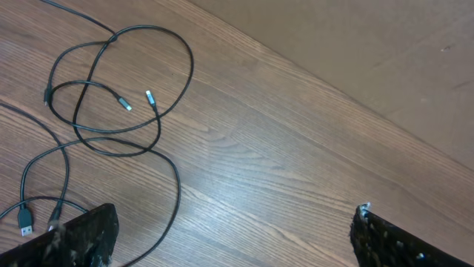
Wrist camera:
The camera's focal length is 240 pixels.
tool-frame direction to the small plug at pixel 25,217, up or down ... Down.
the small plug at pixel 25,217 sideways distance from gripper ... Left: 13.2 inches.
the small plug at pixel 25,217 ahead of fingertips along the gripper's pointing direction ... 8.2 inches.
